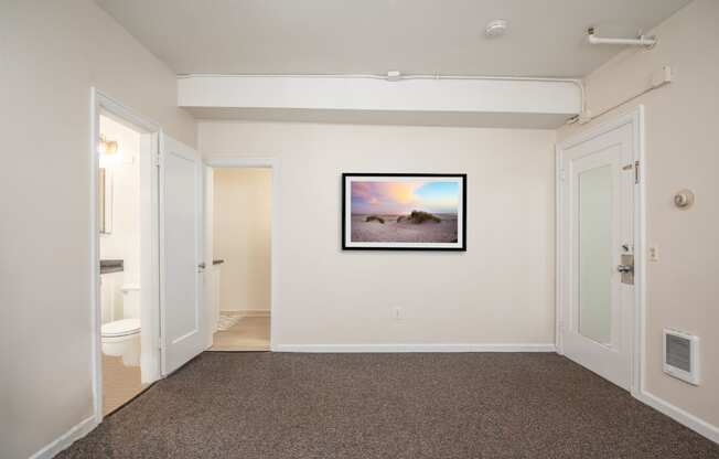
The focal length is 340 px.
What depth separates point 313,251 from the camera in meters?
3.56

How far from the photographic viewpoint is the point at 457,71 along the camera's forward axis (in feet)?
10.00

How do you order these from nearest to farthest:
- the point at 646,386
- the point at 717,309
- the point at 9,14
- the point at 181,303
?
the point at 9,14, the point at 717,309, the point at 646,386, the point at 181,303

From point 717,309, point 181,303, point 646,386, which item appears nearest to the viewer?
point 717,309

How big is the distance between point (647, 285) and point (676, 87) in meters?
1.37

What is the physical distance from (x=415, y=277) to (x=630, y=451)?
2.06 metres

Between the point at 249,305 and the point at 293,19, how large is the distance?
13.5ft

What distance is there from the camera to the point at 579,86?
3172mm

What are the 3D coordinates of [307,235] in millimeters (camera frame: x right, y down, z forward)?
(-551, 64, 3553)

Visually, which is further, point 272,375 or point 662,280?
point 272,375

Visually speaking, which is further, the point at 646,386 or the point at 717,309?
the point at 646,386

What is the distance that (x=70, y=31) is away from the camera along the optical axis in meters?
1.96

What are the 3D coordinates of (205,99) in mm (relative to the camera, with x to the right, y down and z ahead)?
(-1435, -1209, 3148)

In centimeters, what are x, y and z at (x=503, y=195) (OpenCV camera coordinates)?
(154, -36, 361)

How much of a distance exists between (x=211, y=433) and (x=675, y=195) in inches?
132

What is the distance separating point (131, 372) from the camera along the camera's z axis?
9.80 feet

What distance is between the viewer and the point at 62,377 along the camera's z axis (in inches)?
74.7

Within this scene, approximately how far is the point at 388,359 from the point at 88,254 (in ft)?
8.42

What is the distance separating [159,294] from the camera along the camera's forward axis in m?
2.80

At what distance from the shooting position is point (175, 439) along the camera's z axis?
2002mm

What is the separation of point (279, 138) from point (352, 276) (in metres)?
1.64

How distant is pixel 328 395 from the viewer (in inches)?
99.9

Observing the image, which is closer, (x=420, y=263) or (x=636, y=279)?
(x=636, y=279)
